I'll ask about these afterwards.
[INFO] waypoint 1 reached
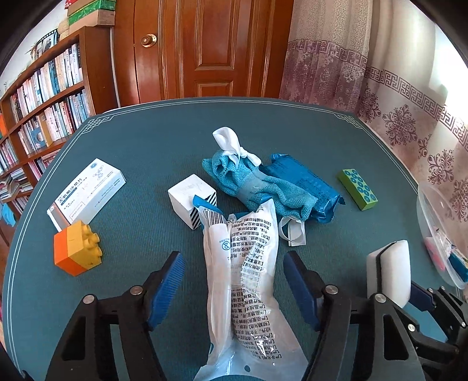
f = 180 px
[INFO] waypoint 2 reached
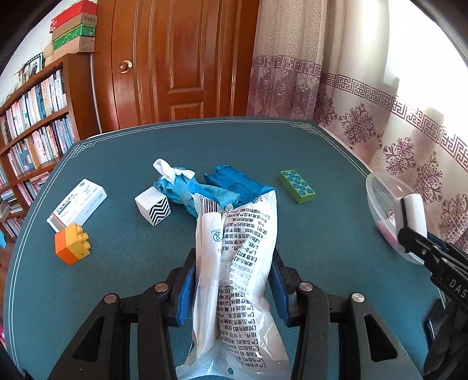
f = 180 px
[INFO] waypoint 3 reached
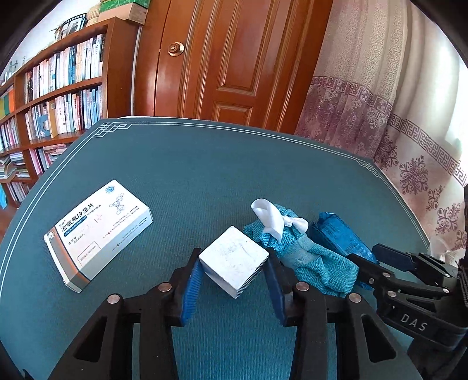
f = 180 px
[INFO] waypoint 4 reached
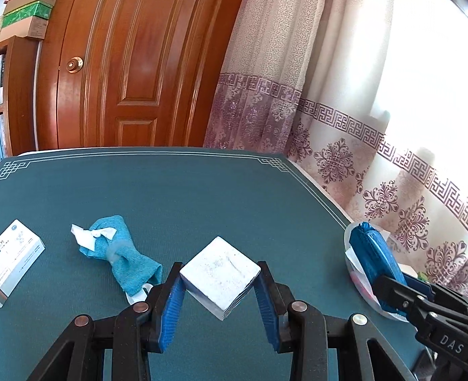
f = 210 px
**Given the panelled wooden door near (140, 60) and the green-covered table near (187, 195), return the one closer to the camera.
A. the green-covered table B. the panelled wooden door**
A

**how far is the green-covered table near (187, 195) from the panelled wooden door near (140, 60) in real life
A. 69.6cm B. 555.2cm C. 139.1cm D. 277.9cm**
A

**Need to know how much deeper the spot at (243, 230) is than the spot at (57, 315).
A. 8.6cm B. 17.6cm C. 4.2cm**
B

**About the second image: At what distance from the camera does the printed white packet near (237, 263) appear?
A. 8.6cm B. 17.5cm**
A

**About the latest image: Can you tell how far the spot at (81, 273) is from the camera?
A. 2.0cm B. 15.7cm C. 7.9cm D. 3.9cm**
B

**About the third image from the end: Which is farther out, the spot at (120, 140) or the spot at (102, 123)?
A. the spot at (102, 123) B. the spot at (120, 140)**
A

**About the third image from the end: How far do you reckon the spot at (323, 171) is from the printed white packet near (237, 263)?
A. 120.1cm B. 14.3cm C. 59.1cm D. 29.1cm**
D

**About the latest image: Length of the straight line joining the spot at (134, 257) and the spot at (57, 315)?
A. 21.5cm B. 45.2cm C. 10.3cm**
C

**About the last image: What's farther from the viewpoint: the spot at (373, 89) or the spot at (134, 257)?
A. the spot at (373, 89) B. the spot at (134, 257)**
A

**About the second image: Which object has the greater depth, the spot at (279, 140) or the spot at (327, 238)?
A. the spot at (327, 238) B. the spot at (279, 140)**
B

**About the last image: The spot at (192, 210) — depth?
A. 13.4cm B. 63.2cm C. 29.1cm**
C

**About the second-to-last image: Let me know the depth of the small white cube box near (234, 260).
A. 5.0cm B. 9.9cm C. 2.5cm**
B

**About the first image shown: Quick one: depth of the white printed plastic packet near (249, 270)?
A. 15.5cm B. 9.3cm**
B

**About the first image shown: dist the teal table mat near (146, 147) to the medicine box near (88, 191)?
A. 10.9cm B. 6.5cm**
A

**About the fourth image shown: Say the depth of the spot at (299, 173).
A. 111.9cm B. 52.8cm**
B

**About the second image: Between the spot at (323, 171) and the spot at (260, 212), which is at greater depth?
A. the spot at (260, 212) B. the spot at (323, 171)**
B

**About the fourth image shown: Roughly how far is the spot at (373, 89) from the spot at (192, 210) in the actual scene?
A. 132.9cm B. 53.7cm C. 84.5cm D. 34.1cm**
B

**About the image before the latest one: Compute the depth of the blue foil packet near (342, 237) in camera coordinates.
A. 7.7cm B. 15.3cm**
B

